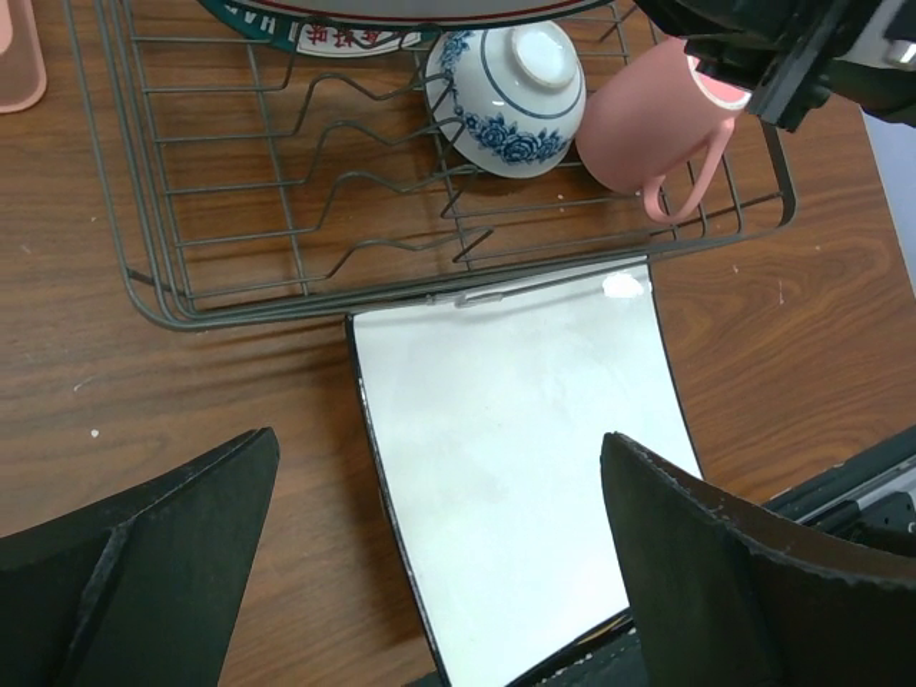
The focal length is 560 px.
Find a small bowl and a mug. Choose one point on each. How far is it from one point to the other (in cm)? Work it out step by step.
Small bowl: at (517, 93), depth: about 35.0 cm
Mug: at (660, 110), depth: about 35.7 cm
Offset across the image: about 9.3 cm
Depth offset = 35.7 - 35.0 = 0.7 cm
Straight-line distance = sqrt(offset across the image^2 + depth offset^2) = sqrt(9.3^2 + 0.7^2) = 9.3 cm
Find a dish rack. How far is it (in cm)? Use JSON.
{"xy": [281, 186], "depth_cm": 35.0}
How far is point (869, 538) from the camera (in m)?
0.51
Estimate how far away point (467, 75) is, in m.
0.35
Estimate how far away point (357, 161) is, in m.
0.37
